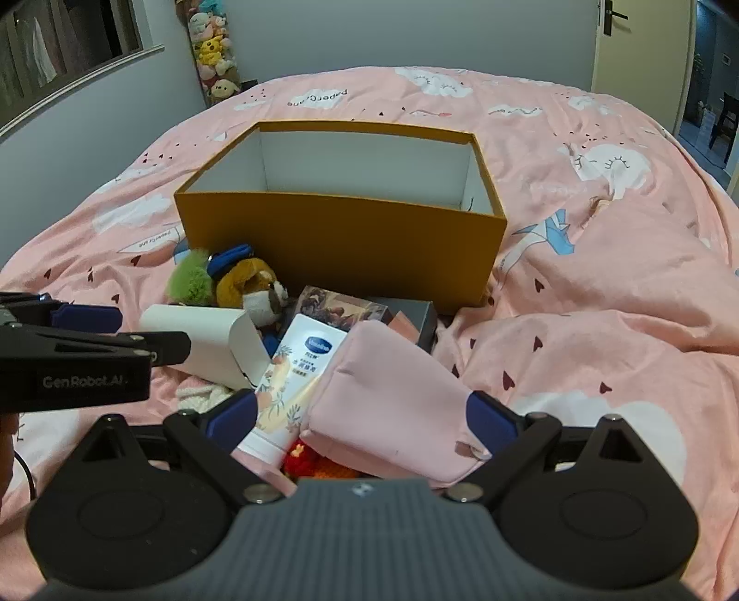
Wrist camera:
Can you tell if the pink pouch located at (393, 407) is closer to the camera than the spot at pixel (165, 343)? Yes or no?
no
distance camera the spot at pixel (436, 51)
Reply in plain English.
The distance from the camera to the spot at pixel (436, 51) is 164.4 centimeters.
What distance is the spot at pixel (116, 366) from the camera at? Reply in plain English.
The z-distance from the camera to the spot at pixel (116, 366) is 10.2 centimeters.
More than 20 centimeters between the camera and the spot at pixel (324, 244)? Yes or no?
yes
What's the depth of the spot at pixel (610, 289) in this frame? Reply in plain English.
The z-distance from the camera to the spot at pixel (610, 289) is 24.3 centimeters.
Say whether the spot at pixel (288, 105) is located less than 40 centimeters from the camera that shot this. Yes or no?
no
